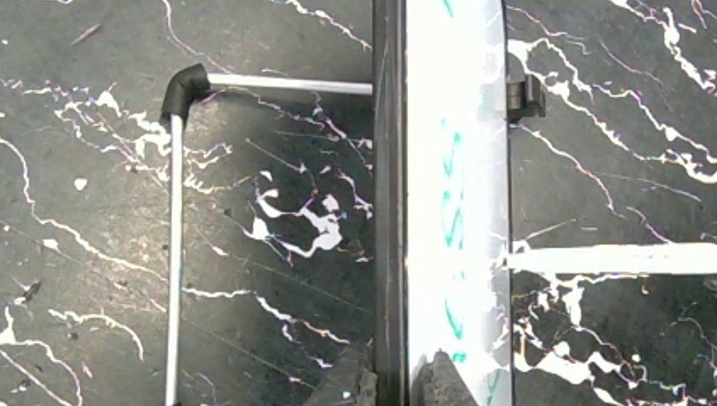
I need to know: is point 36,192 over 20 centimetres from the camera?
Yes
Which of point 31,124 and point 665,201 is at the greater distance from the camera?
point 665,201
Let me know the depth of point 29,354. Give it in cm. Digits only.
28.8
